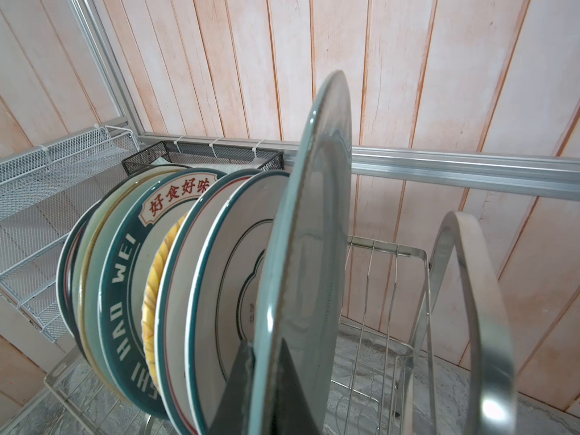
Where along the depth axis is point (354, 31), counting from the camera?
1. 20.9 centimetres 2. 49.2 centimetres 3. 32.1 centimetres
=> 3
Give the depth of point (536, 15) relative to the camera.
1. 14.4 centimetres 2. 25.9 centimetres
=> 2
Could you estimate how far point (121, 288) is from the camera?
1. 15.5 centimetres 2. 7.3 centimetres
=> 1
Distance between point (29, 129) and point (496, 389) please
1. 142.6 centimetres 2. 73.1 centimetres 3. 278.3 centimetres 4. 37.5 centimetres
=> 2
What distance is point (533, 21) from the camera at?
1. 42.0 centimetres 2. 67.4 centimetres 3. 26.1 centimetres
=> 3
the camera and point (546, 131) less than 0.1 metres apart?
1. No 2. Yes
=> 1
